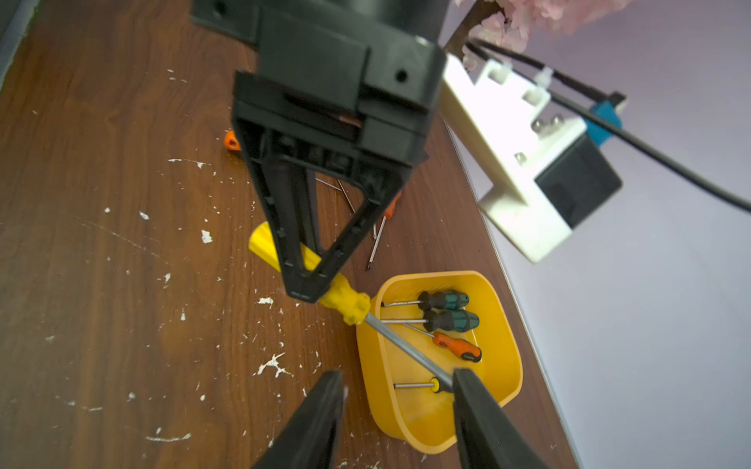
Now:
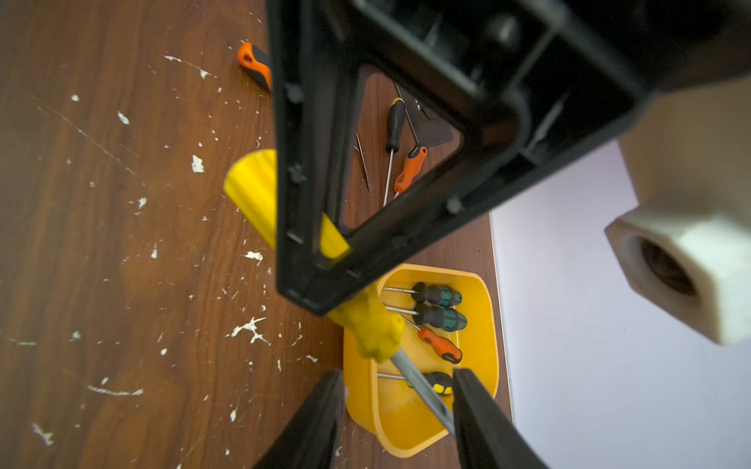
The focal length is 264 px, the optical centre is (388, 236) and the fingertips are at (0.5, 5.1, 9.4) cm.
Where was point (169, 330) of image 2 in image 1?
[204, 379]
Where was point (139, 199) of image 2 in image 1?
[165, 275]
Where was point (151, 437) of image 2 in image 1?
out of view
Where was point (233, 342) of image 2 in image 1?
[260, 380]
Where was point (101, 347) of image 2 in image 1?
[152, 402]
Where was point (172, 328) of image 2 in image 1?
[207, 376]
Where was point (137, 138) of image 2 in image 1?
[157, 228]
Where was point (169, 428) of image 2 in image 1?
[217, 464]
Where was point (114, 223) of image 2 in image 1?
[148, 298]
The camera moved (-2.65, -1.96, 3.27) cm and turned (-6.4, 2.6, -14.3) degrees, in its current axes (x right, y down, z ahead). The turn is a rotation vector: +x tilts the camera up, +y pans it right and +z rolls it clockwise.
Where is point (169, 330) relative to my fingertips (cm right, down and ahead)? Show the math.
In image 1: (204, 379)
Lens distortion: small, but non-square pixels can throw off triangulation
Depth ~ 19.5 cm
Right of the camera ~ -16.3 cm
Down from the camera ~ 6.6 cm
From the fingertips = (right, down, depth) - fingertips = (-16.3, 6.6, 19.5) - (0.5, 5.1, 9.4) = (-16.8, 1.5, 10.1) cm
If I closed now, would that point be between the fingertips? no
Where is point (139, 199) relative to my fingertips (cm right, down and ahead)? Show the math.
In image 1: (165, 275)
Lens distortion: small, but non-square pixels can throw off triangulation
Depth ~ 20.0 cm
Right of the camera ~ -19.0 cm
Down from the camera ~ -2.6 cm
From the fingertips = (right, down, depth) - fingertips = (-19.0, -2.6, 20.0) - (0.5, 5.1, 9.4) = (-19.5, -7.7, 10.6) cm
If I closed now, would that point be between the fingertips? no
